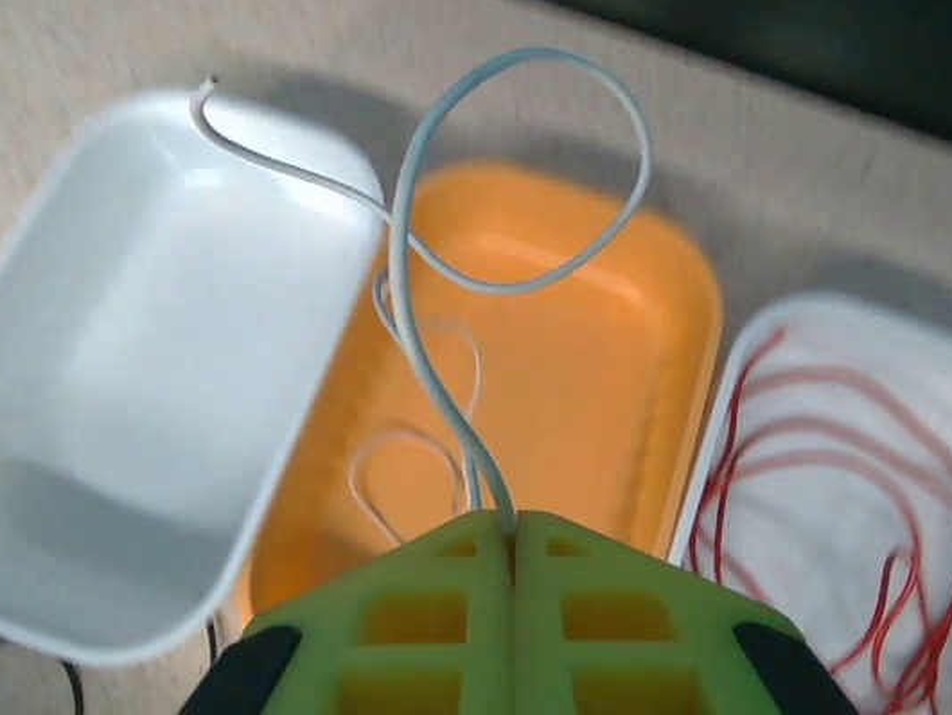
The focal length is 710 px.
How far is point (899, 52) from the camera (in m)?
0.397
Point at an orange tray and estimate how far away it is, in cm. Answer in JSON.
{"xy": [595, 360], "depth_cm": 37.4}
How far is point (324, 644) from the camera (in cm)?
6.1
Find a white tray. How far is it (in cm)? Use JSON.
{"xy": [124, 378], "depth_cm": 36.3}
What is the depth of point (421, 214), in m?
0.350
